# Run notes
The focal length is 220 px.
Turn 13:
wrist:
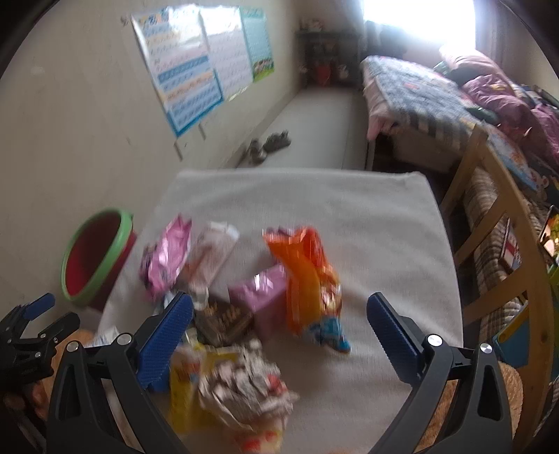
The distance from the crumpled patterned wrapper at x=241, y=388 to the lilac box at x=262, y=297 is 10.2 centimeters.
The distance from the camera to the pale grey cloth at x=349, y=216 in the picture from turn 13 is 31.0 centimeters.
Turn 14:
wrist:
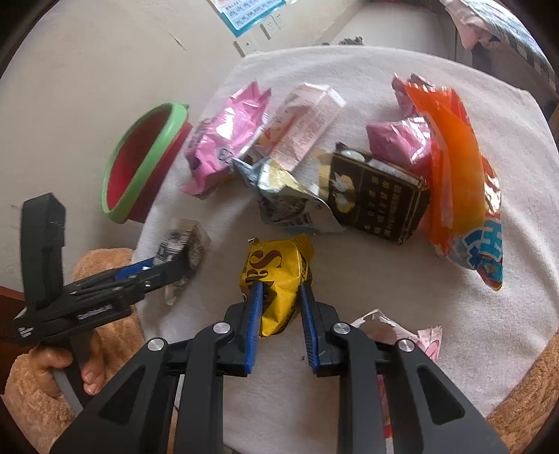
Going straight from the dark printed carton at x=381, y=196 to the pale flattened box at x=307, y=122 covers 9.3 centimeters.
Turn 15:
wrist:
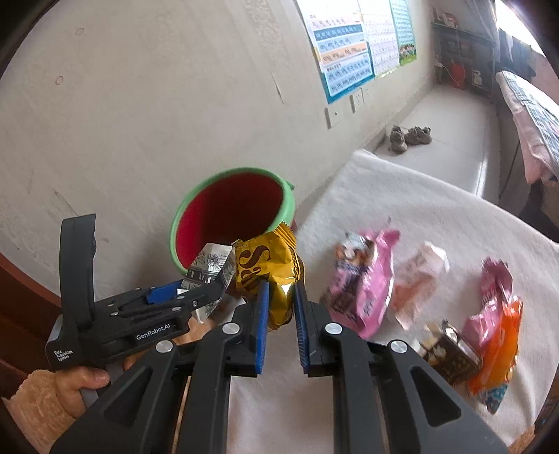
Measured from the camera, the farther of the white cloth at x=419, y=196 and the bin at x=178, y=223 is the bin.
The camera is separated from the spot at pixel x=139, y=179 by 39.2 centimeters.
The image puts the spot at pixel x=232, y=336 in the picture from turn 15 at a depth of 7.4 centimeters.
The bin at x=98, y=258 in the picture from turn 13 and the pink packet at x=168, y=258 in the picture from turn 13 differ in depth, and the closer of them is the pink packet.
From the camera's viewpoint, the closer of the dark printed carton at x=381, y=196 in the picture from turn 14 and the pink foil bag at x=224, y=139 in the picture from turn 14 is the dark printed carton.
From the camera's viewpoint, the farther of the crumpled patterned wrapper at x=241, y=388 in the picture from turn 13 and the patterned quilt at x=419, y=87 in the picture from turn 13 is the patterned quilt.
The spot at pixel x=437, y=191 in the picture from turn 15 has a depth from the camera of 27.4 centimeters.
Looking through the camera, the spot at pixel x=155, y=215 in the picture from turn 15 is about 46.1 centimeters away.
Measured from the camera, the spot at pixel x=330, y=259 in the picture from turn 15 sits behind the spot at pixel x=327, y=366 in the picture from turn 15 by 21.5 centimeters.
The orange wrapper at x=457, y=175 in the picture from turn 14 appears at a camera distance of 8.6 centimeters.
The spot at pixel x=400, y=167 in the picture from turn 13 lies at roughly 55.4 centimeters from the camera.
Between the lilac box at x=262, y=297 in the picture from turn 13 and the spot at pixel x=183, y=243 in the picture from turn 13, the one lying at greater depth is the spot at pixel x=183, y=243 in the picture from turn 13.
